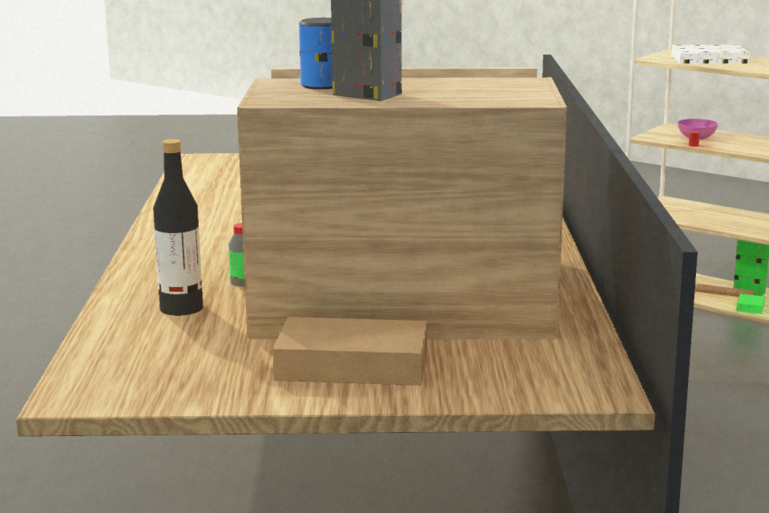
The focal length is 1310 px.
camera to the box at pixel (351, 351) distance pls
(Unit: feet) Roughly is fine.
6 ft.
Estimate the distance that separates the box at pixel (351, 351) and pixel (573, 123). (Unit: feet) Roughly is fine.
3 ft.
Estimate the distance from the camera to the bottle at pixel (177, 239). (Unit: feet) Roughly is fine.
7 ft.
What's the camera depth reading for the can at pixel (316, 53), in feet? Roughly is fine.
7 ft.
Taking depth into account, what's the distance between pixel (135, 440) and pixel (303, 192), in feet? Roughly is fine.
4 ft.
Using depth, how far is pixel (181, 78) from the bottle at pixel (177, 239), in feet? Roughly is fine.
17 ft.
